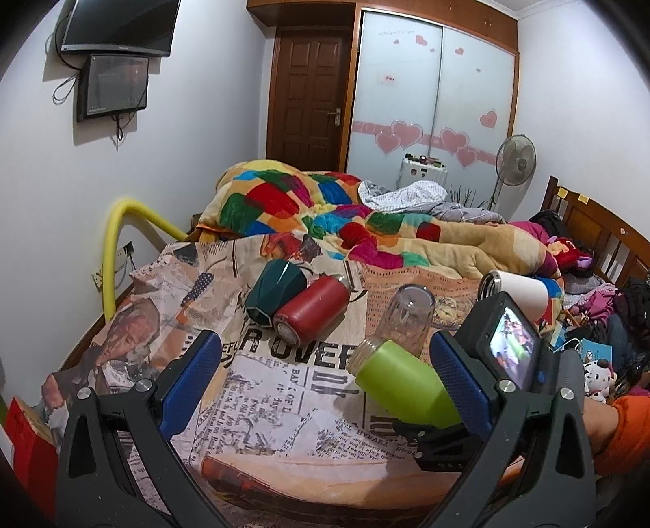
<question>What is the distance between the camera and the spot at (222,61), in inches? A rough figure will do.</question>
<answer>55 inches</answer>
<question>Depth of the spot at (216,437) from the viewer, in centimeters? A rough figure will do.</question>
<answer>21 centimeters</answer>
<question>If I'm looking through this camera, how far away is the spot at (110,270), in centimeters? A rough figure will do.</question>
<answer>82 centimeters</answer>
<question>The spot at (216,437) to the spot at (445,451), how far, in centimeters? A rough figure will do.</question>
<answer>23 centimeters</answer>
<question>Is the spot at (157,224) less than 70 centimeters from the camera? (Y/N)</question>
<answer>N</answer>
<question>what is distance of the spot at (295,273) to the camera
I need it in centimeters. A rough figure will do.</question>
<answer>36 centimeters</answer>
